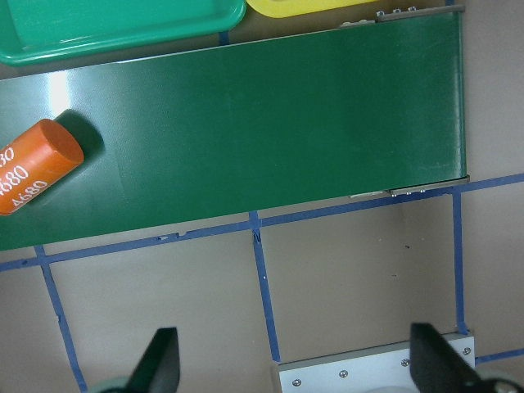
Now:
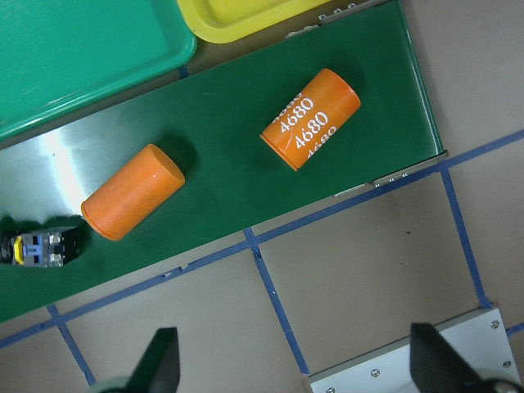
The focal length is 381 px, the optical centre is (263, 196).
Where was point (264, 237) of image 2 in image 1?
[266, 222]
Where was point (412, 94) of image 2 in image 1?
[450, 113]
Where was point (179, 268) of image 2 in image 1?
[176, 234]
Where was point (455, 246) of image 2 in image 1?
[449, 269]
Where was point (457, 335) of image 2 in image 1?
hidden
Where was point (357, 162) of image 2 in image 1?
[380, 168]
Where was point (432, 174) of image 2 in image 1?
[444, 195]
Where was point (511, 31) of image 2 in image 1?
out of view
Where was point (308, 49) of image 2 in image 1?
[359, 44]
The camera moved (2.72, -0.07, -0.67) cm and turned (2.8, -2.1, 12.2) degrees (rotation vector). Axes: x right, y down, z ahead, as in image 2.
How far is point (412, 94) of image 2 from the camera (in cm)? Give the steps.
In image 1: (450, 113)
Lens distortion: small
With the camera's turn undone = (450, 113) rotated by (-2.8, 2.1, -12.2) degrees = (445, 92)
Disparity in x = 445 - 412 = 33 px
Pixels from centre = 445 - 263 = 182 px
Depth = (focal length * move right - pixels from centre * move ahead) / disparity = (381 * 2.72 - 182 * (-0.67)) / 33 = (1036.32 - (-121.94)) / 33 = 1158.26 / 33 = 35.1 cm
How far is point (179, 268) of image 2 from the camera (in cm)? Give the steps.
In image 1: (176, 234)
Lens distortion: small
With the camera's turn undone = (176, 234) rotated by (-2.8, 2.1, -12.2) degrees = (202, 269)
Disparity in x = 202 - 179 = 23 px
Pixels from centre = 202 - 263 = -61 px
Depth = (focal length * move right - pixels from centre * move ahead) / disparity = (381 * 2.72 - (-61) * (-0.67)) / 23 = (1036.32 - 40.87) / 23 = 995.45 / 23 = 43.3 cm
